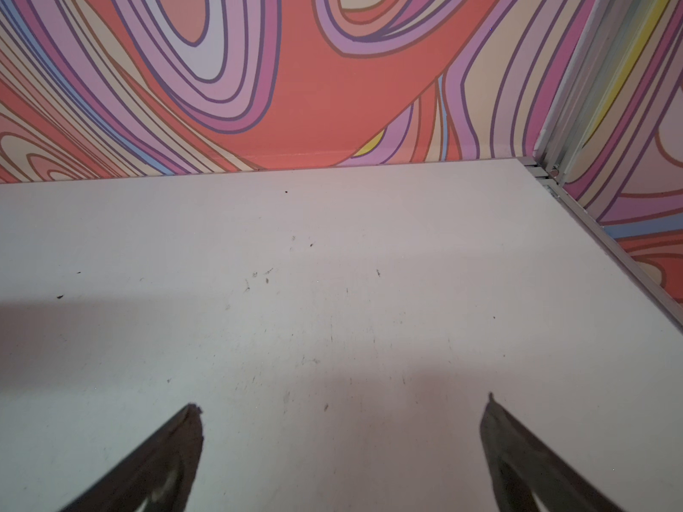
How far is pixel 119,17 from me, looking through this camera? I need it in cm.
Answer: About 32.6 cm
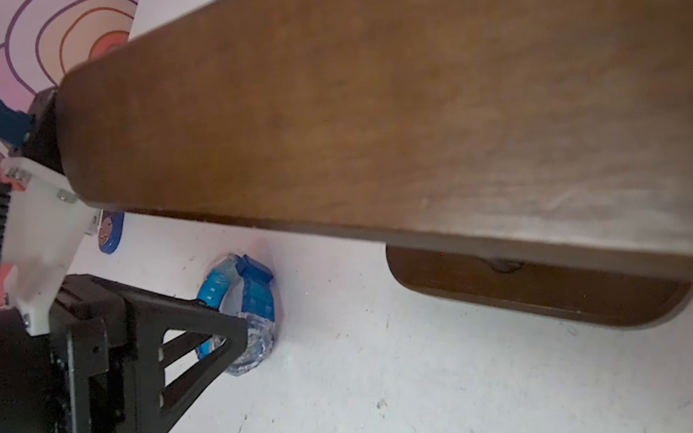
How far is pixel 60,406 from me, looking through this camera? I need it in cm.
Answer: About 18.0 cm
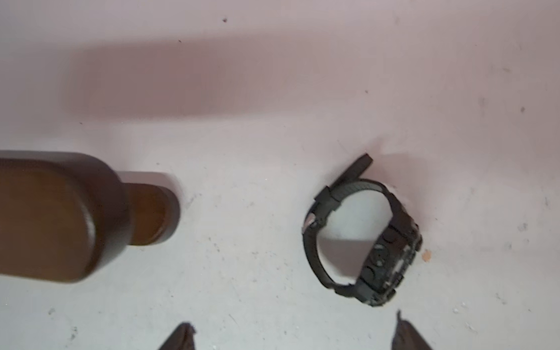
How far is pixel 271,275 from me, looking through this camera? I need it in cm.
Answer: About 26.4 cm
